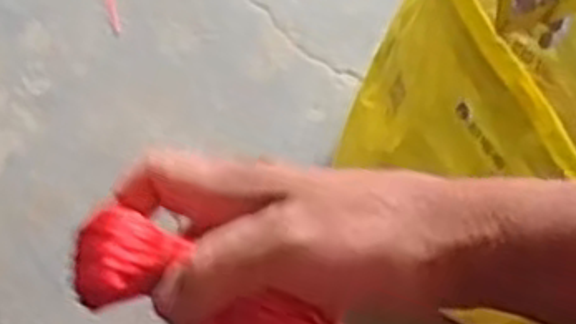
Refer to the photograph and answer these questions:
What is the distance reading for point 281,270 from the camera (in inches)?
13.97

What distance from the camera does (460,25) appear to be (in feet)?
2.34

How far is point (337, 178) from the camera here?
37.9cm

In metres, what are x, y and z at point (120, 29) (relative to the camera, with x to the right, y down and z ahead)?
(-0.162, -0.128, 0.983)

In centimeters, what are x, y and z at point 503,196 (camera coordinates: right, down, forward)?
(7.7, 1.3, 38.1)

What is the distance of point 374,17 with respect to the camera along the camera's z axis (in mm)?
1027

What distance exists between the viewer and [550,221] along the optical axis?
14.73 inches

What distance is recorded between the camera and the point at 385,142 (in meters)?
0.79

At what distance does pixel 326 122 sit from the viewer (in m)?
0.96

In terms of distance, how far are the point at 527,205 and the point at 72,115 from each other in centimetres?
61.8

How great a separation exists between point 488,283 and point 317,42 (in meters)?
0.66

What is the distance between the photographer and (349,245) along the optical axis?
1.166ft

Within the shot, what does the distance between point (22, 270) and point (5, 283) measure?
1.7 centimetres

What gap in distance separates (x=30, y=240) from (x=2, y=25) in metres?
0.23

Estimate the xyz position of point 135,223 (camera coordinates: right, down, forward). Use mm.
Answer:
(-57, 23, 382)

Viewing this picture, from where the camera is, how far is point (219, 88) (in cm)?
97.3
